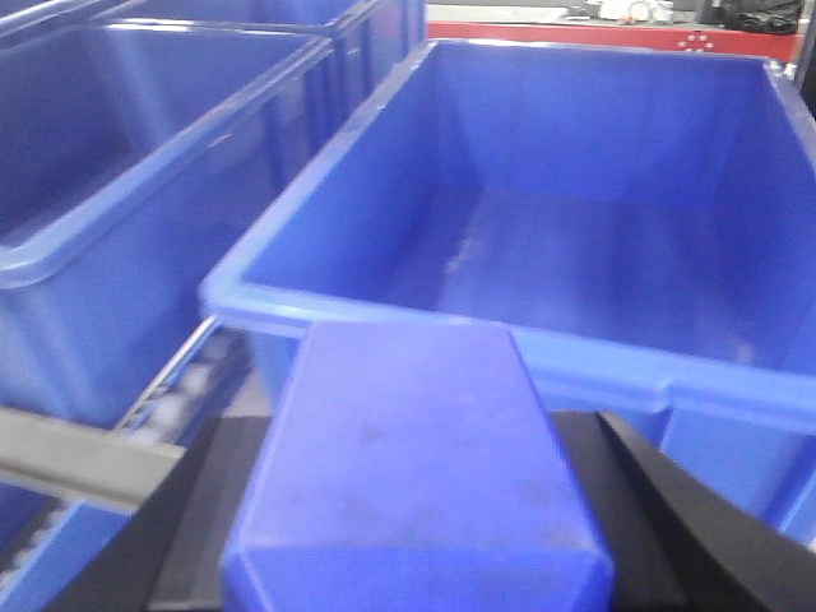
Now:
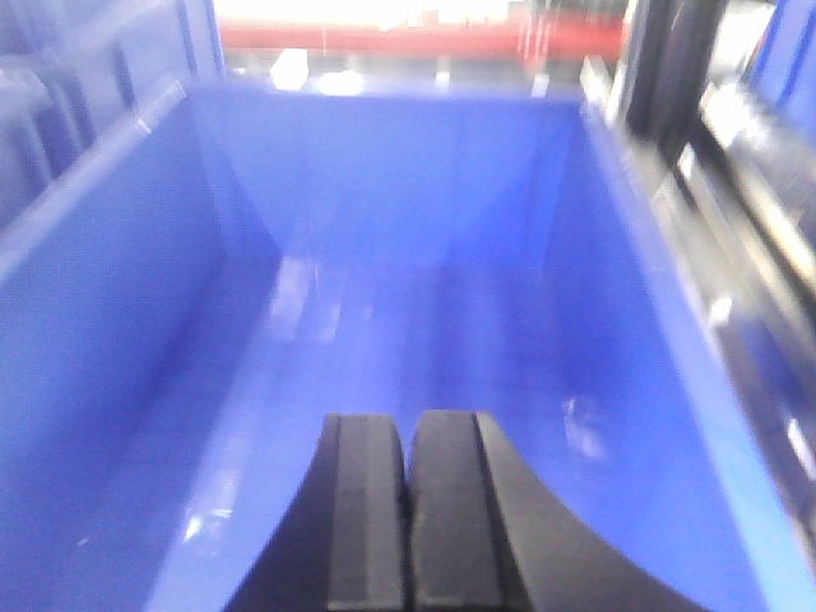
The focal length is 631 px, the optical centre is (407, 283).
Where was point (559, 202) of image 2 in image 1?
[733, 148]
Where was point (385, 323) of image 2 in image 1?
[570, 238]
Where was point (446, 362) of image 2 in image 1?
[622, 269]
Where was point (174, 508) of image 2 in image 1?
hidden
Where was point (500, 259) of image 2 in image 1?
[671, 199]
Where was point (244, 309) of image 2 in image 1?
[456, 219]
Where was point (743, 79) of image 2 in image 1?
out of view
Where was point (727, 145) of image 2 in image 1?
out of view
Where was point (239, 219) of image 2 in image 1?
[455, 152]
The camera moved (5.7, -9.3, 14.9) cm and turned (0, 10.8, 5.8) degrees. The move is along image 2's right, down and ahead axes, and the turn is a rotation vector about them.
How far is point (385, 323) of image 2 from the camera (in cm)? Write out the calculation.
Match in image 1: (570, 238)
Lens distortion: small
Corrected for the turn = (570, 238) rotated by (0, -10.8, -5.8) degrees = (443, 229)
Parallax in y = 229 - 323 = -94 px
Pixels from centre = 229 - 283 = -54 px
Depth = (focal length * move down - pixels from centre * move ahead) / parallax = (631 * (-9.3) - (-54) * 14.9) / (-94) = (-5868.3 - (-804.6)) / (-94) = -5063.7 / (-94) = 53.9 cm
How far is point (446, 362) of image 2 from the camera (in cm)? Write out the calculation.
Match in image 1: (622, 269)
Lens distortion: small
Corrected for the turn = (622, 269) rotated by (0, -10.8, -5.8) degrees = (494, 255)
Parallax in y = 255 - 362 = -107 px
Pixels from centre = 255 - 283 = -28 px
Depth = (focal length * move down - pixels from centre * move ahead) / parallax = (631 * (-9.3) - (-28) * 14.9) / (-107) = (-5868.3 - (-417.2)) / (-107) = -5451.1 / (-107) = 50.9 cm
